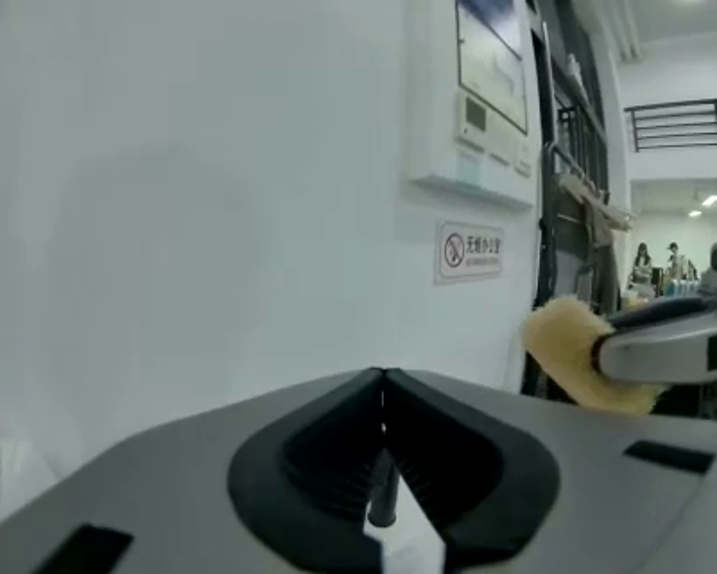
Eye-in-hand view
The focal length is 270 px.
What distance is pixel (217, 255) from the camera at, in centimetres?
26.2
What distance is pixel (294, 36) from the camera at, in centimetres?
24.0
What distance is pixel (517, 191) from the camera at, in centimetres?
51.5
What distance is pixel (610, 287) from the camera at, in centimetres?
70.7
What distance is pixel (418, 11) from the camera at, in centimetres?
31.9
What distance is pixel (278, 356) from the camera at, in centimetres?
32.8
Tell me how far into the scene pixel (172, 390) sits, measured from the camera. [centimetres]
25.7
